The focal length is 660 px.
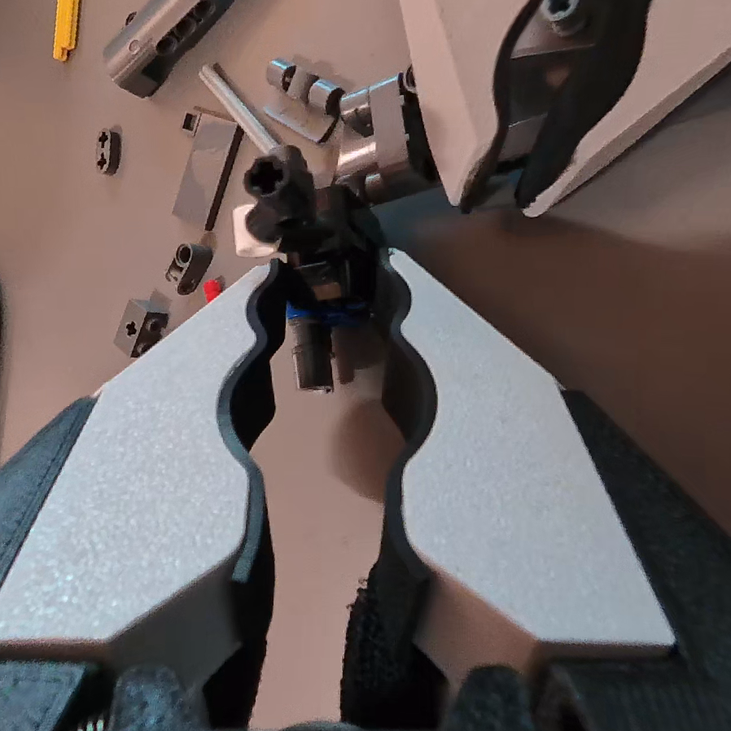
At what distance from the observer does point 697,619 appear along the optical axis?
68 mm

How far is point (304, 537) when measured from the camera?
0.173m

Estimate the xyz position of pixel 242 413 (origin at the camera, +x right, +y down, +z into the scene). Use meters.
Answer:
(-0.019, 0.007, 0.099)

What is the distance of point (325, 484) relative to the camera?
0.170m

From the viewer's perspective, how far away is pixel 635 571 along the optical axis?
7.2 centimetres

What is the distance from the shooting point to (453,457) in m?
0.085

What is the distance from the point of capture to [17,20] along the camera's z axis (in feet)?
0.808

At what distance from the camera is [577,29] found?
133mm

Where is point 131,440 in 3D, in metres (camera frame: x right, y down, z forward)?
(-0.031, 0.010, 0.085)

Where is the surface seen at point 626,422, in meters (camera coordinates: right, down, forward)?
(0.050, 0.010, 0.133)

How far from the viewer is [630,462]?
85 millimetres

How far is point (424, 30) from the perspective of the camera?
0.328 ft
